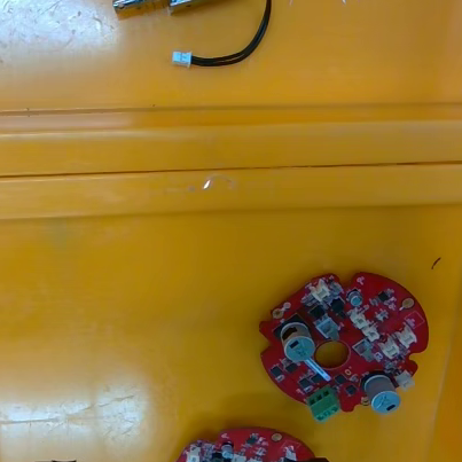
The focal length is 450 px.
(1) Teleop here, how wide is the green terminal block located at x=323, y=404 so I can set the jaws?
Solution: 1.7 cm.
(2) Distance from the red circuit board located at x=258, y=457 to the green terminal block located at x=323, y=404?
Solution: 5.1 cm.
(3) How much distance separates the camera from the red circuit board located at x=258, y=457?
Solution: 26.9 cm.
